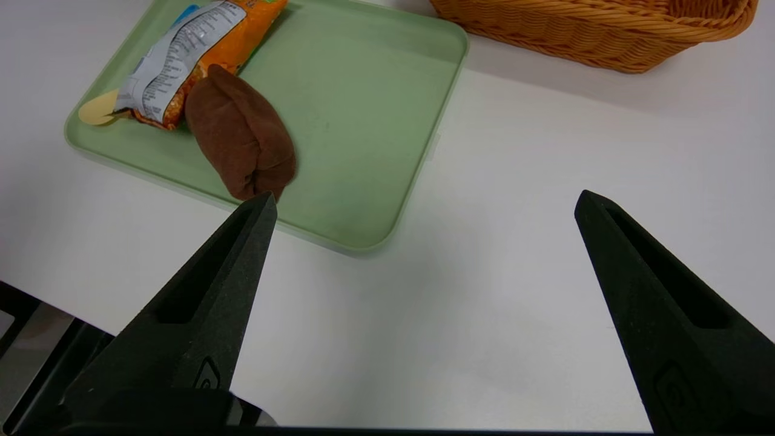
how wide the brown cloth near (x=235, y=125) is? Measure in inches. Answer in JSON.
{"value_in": 2.8}
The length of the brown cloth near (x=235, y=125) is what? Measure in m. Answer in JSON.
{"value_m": 0.122}
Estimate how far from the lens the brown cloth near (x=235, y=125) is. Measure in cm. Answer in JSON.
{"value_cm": 32.1}
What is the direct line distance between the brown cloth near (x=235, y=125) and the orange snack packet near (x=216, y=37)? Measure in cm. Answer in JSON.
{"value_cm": 12.8}
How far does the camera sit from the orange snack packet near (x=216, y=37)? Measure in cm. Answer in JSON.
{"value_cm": 38.4}
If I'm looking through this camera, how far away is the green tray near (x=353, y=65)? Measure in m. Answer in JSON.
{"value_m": 0.416}
